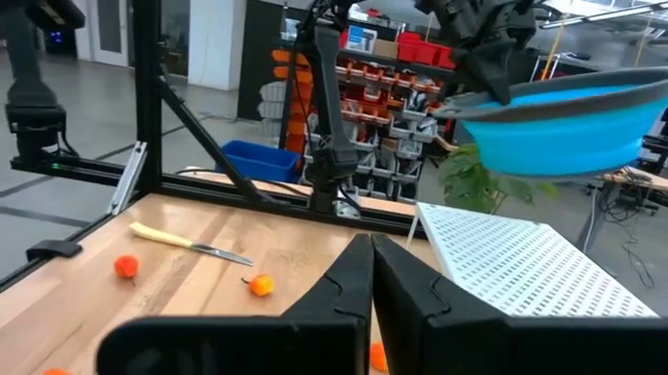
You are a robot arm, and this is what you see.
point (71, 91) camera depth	451cm
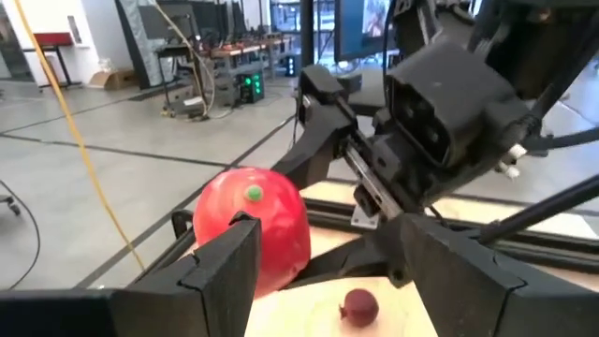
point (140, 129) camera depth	395cm
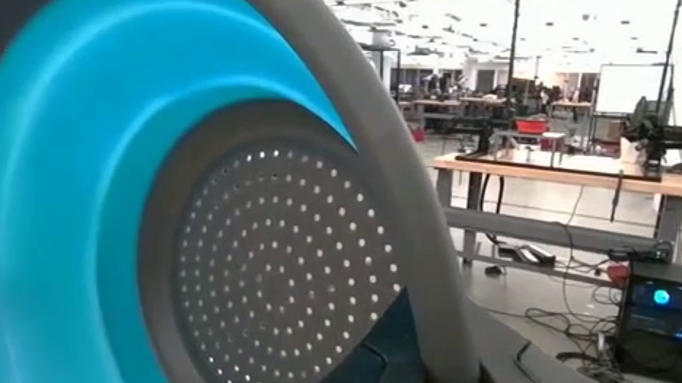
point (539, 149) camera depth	273cm
